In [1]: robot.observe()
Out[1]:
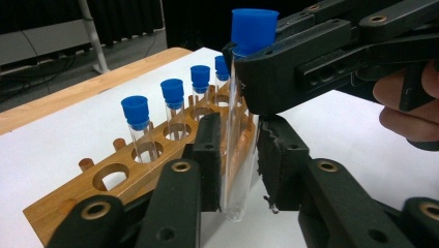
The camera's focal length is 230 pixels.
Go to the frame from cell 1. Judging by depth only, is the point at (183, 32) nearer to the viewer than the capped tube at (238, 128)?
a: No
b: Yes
a
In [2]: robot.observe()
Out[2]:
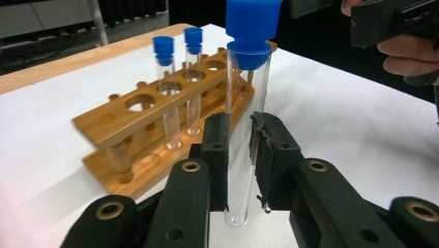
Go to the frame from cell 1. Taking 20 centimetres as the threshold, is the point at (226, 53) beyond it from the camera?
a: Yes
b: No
b
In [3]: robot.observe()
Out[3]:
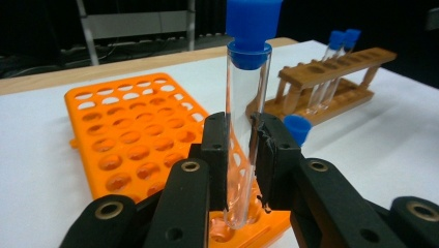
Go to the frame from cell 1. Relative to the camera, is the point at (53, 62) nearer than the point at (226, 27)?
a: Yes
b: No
b
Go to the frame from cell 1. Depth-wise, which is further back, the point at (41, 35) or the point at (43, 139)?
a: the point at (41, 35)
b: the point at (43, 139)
a
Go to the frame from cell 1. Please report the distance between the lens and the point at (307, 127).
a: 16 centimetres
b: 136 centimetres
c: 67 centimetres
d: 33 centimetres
d
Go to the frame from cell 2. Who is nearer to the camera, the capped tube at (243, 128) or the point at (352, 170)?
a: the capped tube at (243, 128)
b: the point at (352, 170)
a
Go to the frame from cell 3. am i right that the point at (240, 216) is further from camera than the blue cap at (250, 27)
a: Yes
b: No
a
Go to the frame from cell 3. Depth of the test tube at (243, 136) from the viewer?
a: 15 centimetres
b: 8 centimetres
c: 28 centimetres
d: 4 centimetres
b
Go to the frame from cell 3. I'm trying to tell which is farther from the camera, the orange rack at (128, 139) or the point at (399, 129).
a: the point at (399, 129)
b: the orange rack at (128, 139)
a
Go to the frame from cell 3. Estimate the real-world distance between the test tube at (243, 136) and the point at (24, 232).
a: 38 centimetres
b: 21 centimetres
b
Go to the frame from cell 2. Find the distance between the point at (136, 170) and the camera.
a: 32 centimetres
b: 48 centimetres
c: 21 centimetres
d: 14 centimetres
c
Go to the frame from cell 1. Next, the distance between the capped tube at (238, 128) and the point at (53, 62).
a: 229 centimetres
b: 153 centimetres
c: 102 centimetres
a
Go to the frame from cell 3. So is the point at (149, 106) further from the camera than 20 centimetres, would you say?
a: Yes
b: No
a
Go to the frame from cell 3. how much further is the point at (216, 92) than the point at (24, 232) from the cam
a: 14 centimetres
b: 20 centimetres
b
